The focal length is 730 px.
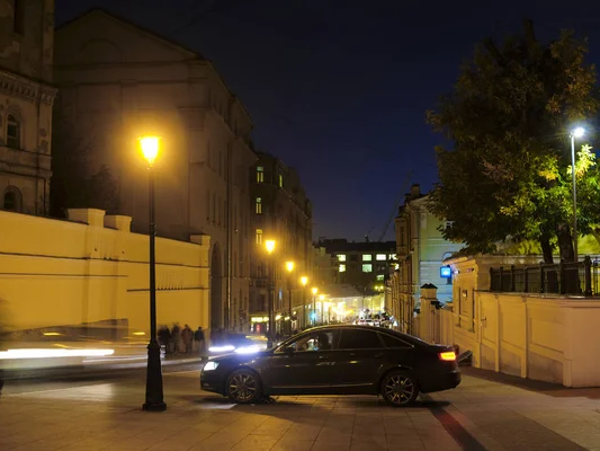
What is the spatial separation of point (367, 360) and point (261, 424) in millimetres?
2956

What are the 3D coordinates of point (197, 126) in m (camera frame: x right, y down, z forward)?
(-6.17, -5.93, 43.87)

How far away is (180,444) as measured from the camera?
30.0 feet

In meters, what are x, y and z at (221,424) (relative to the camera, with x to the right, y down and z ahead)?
(-1.17, 2.94, 10.77)

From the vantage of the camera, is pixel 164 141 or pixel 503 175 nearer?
pixel 503 175

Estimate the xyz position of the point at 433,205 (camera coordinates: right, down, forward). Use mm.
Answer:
(4776, -702, 25898)

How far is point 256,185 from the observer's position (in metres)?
69.9

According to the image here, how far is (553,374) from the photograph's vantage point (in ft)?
52.5

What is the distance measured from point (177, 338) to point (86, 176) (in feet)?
47.9

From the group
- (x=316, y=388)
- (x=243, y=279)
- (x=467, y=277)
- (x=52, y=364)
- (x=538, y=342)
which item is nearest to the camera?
(x=316, y=388)

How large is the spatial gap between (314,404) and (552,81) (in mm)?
14407

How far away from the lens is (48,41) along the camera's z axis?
35888mm

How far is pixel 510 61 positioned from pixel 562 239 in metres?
5.93

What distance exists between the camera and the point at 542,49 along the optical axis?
2300 cm

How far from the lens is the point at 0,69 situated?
32.7 meters

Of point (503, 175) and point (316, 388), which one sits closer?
point (316, 388)

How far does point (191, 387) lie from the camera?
679 inches

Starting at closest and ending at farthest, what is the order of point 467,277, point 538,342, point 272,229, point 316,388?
point 316,388
point 538,342
point 467,277
point 272,229

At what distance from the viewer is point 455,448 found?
9.15 metres

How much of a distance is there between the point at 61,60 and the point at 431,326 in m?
27.1

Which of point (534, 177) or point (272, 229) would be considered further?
point (272, 229)

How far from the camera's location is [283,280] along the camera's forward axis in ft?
250

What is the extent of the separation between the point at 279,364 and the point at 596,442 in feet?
19.7
